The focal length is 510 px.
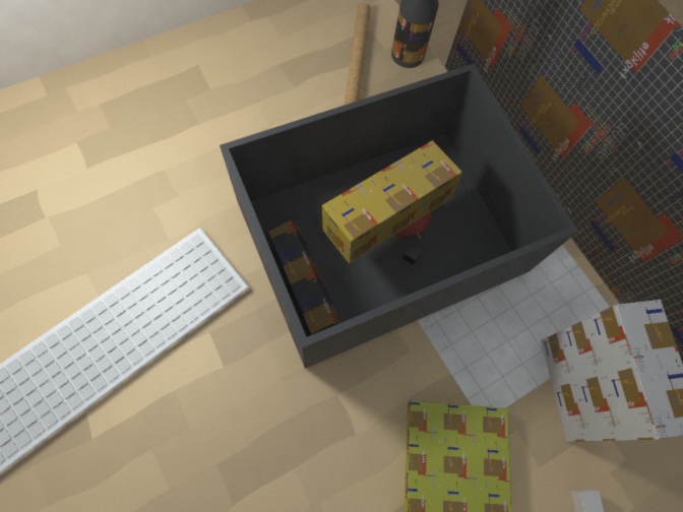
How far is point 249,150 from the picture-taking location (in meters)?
0.72

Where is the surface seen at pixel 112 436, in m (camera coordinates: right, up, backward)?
(-0.319, -0.251, -0.717)

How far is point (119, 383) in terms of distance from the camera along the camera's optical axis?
2.396ft

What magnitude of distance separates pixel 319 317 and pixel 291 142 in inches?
10.15

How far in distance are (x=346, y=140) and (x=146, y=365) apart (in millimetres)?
450

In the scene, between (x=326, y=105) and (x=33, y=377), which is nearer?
(x=33, y=377)

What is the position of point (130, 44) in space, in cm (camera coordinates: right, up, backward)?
(-39.1, 39.4, -95.6)

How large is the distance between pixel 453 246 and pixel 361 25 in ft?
1.53

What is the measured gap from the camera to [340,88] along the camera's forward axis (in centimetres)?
94.5

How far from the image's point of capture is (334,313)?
29.97 inches

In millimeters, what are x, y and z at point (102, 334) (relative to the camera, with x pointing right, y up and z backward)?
(-347, -115, -749)

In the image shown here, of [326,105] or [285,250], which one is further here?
[326,105]

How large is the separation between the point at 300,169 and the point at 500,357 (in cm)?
43.4

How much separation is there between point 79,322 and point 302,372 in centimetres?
33.3

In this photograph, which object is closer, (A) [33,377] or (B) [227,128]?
(A) [33,377]

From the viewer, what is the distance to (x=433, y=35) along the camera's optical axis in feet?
7.10

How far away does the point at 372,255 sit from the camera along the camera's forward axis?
2.713ft

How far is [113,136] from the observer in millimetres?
885

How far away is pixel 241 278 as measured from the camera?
0.79 metres

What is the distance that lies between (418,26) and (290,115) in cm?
27.0

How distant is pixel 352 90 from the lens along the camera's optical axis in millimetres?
913
